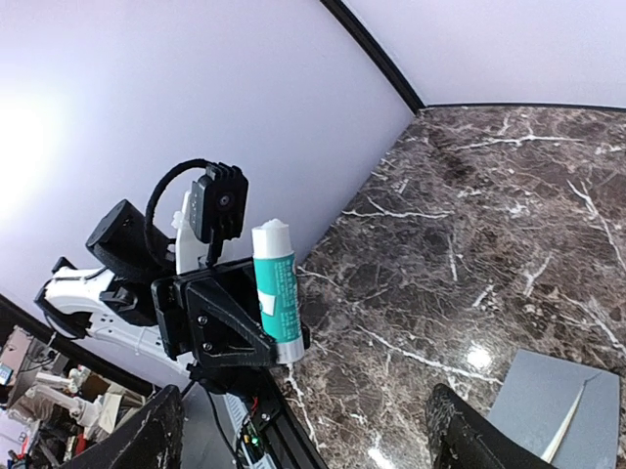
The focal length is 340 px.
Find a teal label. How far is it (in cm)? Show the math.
Location: (277, 283)
Endpoints: (260, 302), (297, 297)
Size in pixels = √((297 − 260)² + (302 − 297)²) = 37 px
Real size ≈ 2.1 cm
Distance from the camera = focal length × real size ÷ size in pixels = 340 × 2.1 ÷ 37 = 19.3 cm
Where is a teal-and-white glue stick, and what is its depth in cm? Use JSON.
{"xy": [275, 258], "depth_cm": 18.4}
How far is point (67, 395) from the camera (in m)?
0.988
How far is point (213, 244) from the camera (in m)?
0.236
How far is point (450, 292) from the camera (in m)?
0.439
